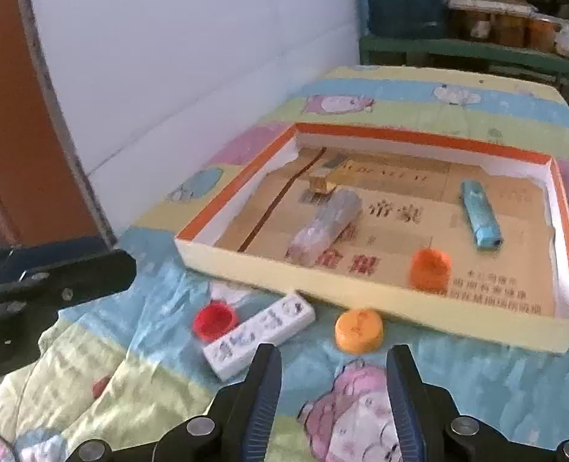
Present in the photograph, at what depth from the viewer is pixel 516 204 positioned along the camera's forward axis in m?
0.303

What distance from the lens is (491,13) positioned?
84.9cm

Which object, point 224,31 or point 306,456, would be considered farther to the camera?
point 224,31

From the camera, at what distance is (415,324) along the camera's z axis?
0.224m

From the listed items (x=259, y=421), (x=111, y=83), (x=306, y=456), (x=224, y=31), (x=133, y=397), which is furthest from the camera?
(x=224, y=31)

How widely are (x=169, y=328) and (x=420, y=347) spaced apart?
0.174 metres

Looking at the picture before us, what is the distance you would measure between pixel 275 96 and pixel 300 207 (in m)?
0.354

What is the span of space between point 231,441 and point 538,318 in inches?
7.36

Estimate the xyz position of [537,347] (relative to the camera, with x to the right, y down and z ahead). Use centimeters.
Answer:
(15.7, 7.2, 18.8)

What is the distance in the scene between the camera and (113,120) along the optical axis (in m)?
0.343

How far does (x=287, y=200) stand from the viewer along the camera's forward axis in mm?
355

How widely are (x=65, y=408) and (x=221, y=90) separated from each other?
426 millimetres

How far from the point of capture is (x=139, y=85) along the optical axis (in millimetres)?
363

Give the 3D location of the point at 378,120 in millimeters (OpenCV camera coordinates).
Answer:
(127, -154, 491)

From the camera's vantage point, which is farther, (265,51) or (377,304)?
(265,51)

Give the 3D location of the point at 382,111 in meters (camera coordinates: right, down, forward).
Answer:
(0.140, -0.179, 0.521)

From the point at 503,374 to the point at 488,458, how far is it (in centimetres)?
15.9

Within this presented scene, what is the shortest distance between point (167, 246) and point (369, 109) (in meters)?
0.363

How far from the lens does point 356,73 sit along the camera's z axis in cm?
72.5

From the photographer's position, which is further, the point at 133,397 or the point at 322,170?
the point at 322,170

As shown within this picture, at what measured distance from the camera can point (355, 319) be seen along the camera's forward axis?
22.7 centimetres

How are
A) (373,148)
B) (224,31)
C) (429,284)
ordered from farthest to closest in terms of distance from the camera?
(224,31), (373,148), (429,284)

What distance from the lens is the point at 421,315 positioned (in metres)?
0.217
